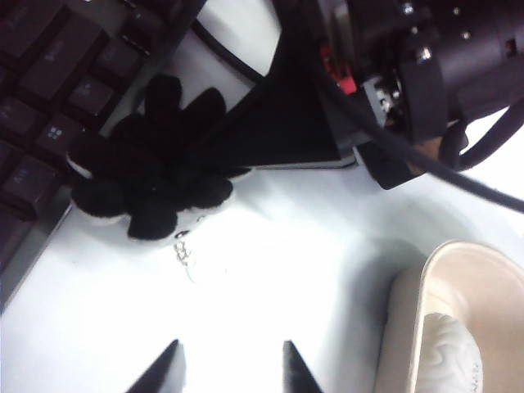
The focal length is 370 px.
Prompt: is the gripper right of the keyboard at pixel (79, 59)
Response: yes

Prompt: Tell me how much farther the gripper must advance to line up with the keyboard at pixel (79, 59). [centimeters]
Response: approx. 11.5 centimetres

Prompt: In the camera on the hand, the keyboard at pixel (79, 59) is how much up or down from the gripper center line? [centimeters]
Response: 5.2 centimetres up

